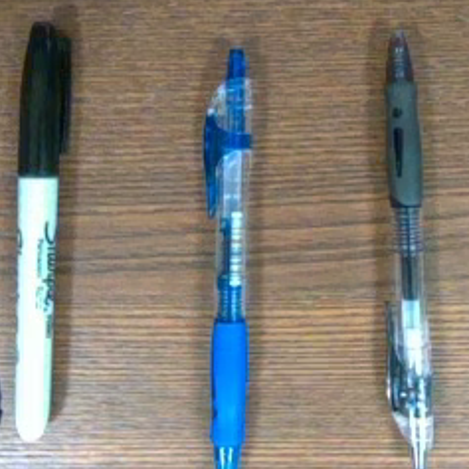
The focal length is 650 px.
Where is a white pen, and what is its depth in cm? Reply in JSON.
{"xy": [46, 68], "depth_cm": 20.7}
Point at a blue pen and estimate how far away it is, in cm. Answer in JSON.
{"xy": [226, 127], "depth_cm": 20.9}
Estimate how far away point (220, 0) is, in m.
0.22
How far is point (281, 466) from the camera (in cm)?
21.5
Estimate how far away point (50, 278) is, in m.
0.21
